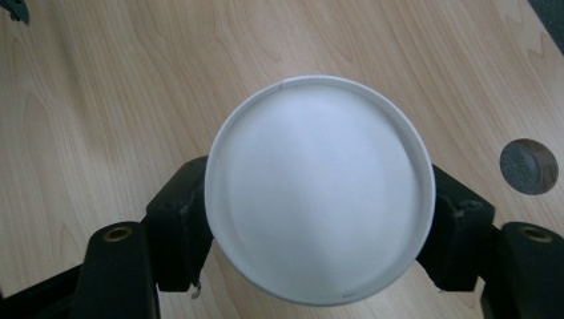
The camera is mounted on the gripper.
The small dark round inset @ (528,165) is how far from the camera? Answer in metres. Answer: 0.254 metres.
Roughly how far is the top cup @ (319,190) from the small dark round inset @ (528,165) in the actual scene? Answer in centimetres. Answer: 27.5 centimetres.
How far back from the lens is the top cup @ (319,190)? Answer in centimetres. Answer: 7.7 centimetres.
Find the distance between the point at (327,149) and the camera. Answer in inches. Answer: 3.1 inches.
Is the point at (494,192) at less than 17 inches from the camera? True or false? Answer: True.
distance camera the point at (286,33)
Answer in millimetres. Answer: 273 millimetres.
